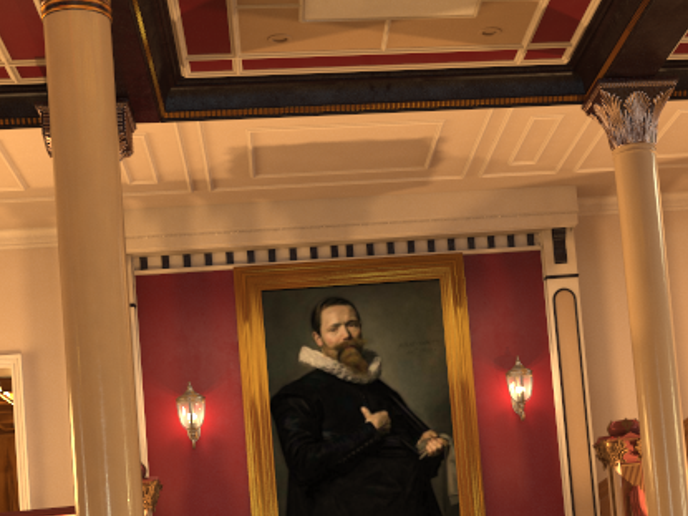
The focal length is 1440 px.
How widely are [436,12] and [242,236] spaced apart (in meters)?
5.63

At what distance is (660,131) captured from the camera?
14.5 meters

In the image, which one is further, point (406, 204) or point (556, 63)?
point (406, 204)

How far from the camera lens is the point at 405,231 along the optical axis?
1612 cm

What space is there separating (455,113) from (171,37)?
11.1 ft

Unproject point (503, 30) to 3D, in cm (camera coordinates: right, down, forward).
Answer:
(121, -173, 1135)

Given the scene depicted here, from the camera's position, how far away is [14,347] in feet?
53.4

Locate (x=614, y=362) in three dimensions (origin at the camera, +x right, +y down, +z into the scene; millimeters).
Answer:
(3134, 1192, 16507)

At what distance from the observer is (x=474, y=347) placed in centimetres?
1623

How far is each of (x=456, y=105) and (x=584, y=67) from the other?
43.0 inches

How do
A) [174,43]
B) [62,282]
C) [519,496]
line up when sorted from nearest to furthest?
[62,282] → [174,43] → [519,496]

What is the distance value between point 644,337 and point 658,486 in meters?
1.20

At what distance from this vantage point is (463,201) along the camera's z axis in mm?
16201

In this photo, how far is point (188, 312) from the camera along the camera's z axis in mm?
16200

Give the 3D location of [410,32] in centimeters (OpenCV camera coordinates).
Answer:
(50, -169, 1129)

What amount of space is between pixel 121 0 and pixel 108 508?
3.51 m

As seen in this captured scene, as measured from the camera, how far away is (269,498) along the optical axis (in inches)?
619

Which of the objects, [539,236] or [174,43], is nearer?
[174,43]

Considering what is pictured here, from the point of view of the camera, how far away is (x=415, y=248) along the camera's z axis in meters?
16.5

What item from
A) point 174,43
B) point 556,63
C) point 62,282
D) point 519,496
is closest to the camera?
point 62,282

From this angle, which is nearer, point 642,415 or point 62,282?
point 62,282

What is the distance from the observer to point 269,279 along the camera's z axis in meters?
16.3

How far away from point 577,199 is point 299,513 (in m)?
4.84
